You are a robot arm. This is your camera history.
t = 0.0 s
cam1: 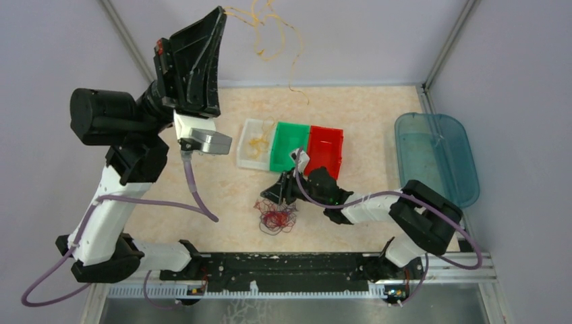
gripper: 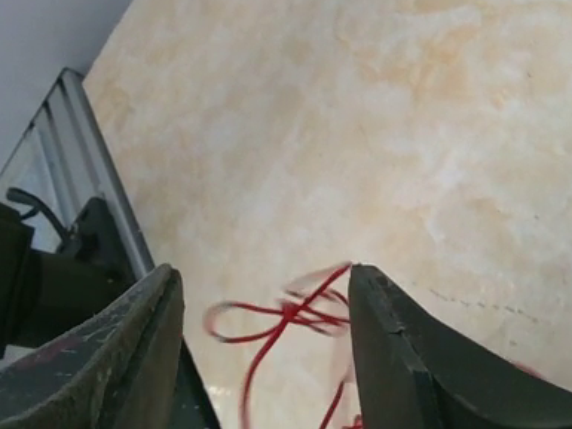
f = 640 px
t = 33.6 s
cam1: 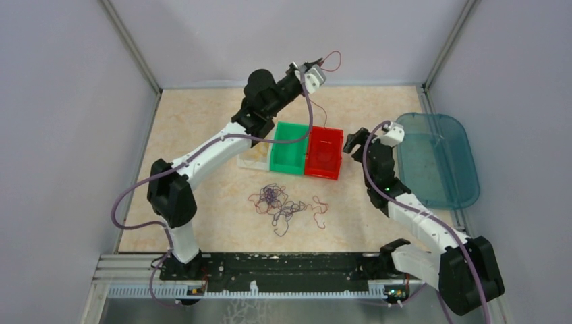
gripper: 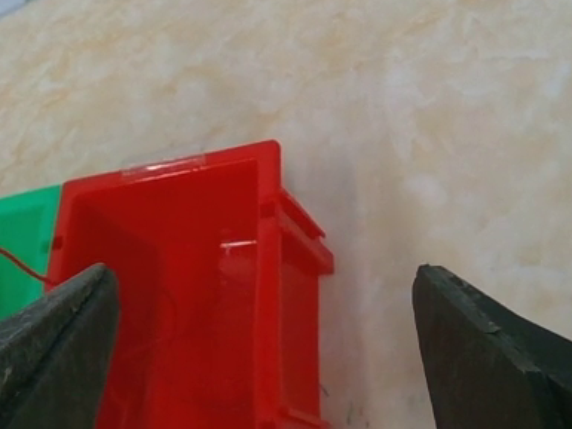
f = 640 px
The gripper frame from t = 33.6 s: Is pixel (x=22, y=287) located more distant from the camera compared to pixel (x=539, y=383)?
Yes.
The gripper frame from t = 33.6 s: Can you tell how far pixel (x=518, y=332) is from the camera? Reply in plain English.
Close to 10.2 centimetres.
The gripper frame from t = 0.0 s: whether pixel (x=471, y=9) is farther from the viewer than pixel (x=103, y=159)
No.
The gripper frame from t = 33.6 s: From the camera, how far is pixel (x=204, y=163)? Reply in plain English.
I'd estimate 29.4 centimetres.
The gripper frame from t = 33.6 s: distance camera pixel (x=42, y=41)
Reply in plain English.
Estimated at 51.9 centimetres.
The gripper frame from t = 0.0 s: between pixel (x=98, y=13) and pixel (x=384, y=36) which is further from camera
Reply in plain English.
Pixel (x=98, y=13) lies farther out.
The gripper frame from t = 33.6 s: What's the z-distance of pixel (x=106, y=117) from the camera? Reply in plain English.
Close to 45.1 centimetres.
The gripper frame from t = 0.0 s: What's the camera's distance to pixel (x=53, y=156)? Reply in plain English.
It's 61.3 centimetres away.
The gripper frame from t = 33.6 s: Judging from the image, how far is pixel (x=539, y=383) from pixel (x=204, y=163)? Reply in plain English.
They're about 22.7 centimetres apart.
